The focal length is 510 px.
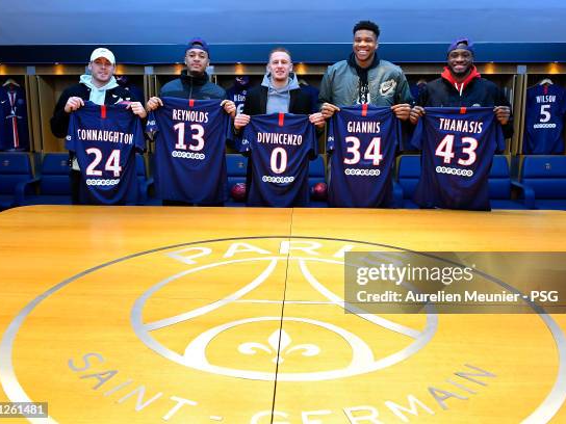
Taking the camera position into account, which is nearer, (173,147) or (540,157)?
(173,147)

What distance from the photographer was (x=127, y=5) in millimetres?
5694

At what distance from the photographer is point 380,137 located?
339 centimetres

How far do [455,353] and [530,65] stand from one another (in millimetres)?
5344

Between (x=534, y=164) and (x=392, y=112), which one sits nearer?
(x=392, y=112)

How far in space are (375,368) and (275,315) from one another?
1.21ft

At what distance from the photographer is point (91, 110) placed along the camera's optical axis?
338cm

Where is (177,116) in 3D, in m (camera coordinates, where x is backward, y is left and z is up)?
(-3.42, 0.71, 0.64)

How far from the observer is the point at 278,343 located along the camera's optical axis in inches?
47.5

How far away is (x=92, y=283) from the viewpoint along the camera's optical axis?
1.63 m

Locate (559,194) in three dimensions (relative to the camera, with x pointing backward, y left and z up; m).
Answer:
(-5.31, -2.90, 0.18)

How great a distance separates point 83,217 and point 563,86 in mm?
5452

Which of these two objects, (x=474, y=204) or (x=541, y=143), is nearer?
(x=474, y=204)

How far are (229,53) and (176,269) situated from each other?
4.24m

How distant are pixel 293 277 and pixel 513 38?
522 centimetres

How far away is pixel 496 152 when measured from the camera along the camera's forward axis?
339 centimetres

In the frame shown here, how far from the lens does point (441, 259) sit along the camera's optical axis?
6.22 feet

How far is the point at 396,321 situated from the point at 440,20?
201 inches

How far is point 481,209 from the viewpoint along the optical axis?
3314 mm

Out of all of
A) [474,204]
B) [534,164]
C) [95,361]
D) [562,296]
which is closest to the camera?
[95,361]

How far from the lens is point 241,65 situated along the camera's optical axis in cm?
565

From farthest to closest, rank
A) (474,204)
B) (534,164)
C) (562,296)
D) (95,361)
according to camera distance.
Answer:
(534,164)
(474,204)
(562,296)
(95,361)

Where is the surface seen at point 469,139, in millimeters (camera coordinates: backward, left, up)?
(-3303, -1215, 471)
